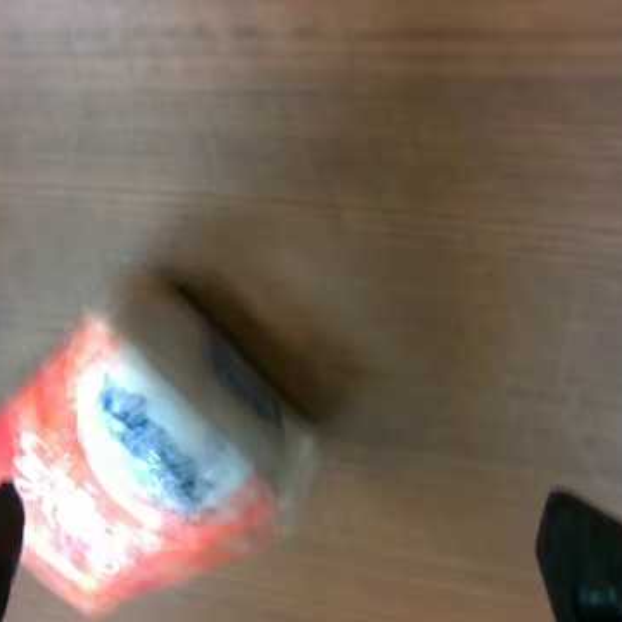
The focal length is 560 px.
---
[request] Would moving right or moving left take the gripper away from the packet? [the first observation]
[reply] Right
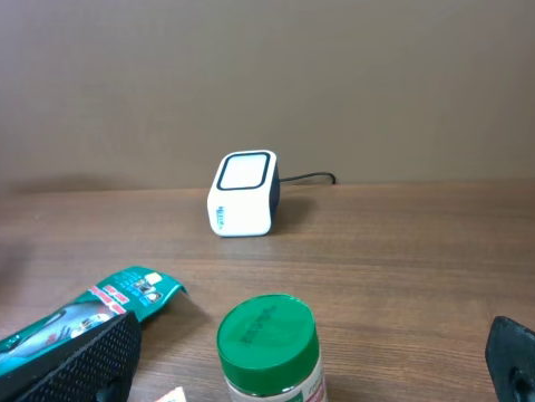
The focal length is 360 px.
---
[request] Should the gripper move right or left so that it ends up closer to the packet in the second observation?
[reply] Left
